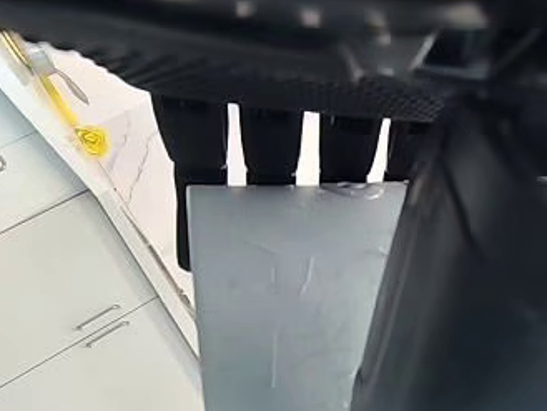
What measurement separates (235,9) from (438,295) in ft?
0.119

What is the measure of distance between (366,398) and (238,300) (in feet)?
0.153

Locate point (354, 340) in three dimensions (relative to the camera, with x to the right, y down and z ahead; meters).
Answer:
(0.018, 0.030, 0.111)

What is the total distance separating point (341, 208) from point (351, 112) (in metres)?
0.026

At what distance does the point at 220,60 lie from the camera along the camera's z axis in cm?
6.1

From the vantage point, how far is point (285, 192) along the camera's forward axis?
0.367ft

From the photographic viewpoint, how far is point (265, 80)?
8.0cm

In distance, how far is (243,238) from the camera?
0.111m

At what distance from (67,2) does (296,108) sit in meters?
0.050

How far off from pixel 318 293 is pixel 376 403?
0.046m

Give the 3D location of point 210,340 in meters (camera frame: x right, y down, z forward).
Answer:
(-0.013, 0.029, 0.111)

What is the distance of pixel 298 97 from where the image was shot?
89 millimetres

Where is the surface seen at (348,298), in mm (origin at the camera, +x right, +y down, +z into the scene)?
(17, 21, 112)

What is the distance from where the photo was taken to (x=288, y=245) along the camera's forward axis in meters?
0.111

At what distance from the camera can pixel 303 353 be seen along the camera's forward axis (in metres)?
0.111

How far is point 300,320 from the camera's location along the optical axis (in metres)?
0.111

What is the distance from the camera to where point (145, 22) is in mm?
55
